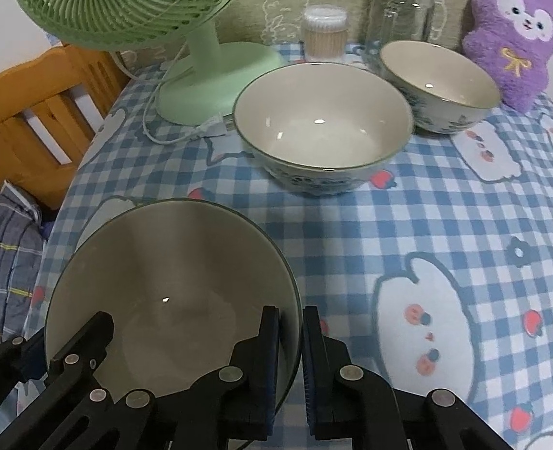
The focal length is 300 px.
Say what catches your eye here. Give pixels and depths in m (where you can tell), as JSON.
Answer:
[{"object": "glass jar", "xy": [403, 11]}, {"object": "purple plush toy", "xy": [517, 35]}, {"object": "small bowl", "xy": [440, 88], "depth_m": 0.261}]

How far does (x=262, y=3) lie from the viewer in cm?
32.9

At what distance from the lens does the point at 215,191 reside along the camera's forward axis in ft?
0.824

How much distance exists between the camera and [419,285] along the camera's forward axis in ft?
0.634

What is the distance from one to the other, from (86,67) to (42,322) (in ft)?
1.240

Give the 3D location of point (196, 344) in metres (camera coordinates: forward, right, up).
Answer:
(0.155, -0.046, -0.067)

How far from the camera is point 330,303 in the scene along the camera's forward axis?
0.637 feet

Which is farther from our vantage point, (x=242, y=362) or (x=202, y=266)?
(x=202, y=266)

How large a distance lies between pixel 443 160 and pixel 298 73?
159mm

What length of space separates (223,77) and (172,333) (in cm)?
27.8

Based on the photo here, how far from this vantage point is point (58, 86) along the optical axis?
373 mm

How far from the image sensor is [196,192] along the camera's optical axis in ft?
0.831

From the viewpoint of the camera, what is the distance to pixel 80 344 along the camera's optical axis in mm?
112

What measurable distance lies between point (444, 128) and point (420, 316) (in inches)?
6.57

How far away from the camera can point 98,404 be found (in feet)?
0.210

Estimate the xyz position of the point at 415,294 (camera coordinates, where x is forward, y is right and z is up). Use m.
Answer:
(0.190, 0.099, -0.049)

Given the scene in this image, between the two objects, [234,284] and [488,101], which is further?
[488,101]

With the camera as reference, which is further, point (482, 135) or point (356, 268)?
point (482, 135)
